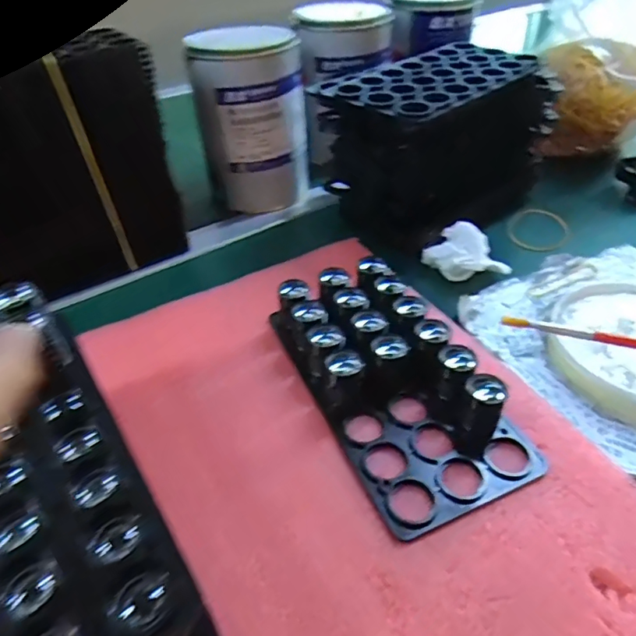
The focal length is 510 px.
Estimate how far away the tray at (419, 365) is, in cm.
32.4
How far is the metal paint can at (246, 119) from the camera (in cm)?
52.0
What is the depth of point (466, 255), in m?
0.416
